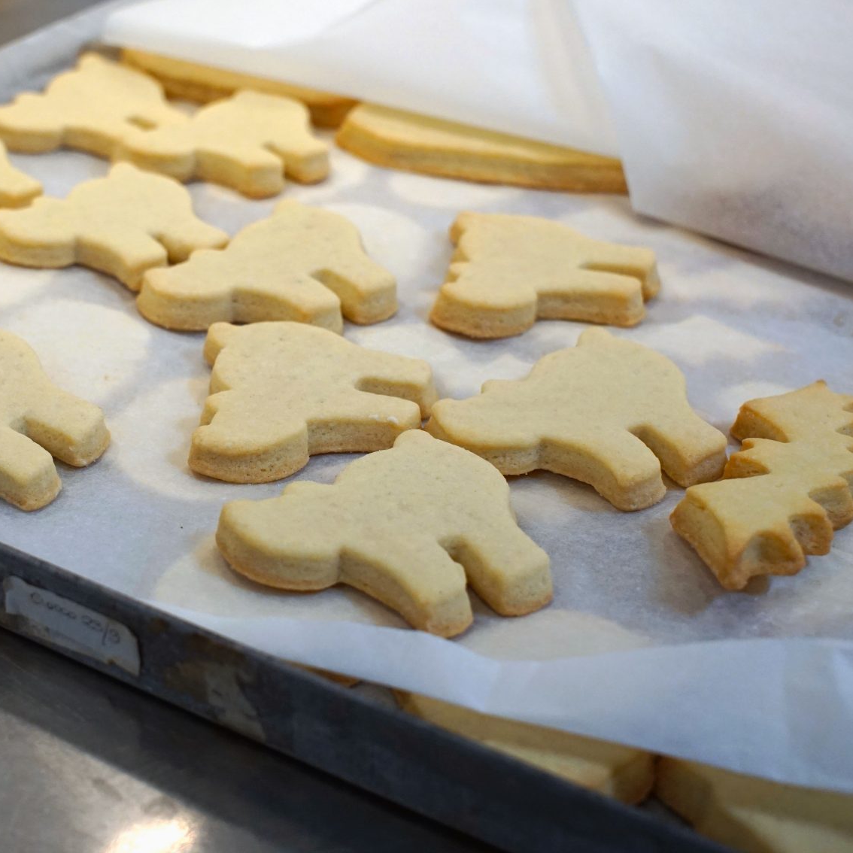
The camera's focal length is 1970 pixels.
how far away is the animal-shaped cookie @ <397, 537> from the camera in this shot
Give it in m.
0.501 m
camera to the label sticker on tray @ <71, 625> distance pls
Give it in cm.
47.3 cm
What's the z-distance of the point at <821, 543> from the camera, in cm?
51.6 cm
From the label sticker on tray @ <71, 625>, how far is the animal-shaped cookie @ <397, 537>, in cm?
8.8 cm
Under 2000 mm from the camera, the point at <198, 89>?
yes
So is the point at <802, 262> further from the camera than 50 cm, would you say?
yes
